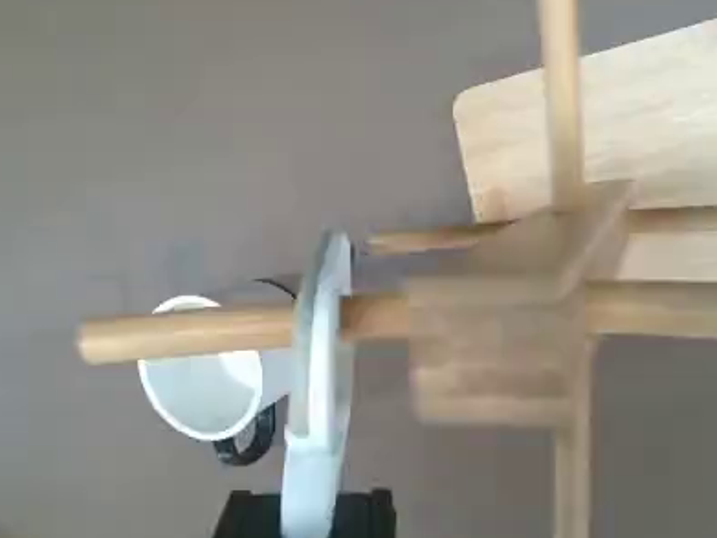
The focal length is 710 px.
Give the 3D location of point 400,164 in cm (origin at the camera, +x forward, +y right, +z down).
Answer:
(46.8, 2.8, -6.8)

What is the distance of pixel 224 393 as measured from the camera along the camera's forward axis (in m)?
0.508

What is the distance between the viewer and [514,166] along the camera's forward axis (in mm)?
428

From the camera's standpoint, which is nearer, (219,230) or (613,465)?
(613,465)

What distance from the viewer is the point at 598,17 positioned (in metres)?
0.409

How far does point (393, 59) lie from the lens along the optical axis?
0.460 m

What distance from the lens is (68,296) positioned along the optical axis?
1.967 feet

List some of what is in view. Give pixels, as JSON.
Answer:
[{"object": "light-brown round wooden peg", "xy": [160, 335]}]

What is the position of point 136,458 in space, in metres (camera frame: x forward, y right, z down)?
(0.596, -0.189, 0.162)

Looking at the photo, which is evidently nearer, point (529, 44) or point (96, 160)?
point (529, 44)

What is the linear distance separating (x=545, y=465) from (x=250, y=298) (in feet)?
0.785

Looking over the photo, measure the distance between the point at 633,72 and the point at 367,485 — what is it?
32.5cm

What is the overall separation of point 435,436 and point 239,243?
0.651 ft

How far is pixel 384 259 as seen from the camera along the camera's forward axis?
0.482 metres

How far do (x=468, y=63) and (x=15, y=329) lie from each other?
0.456 meters

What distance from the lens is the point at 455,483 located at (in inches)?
19.05

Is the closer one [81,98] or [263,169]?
[263,169]

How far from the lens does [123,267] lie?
0.570 m
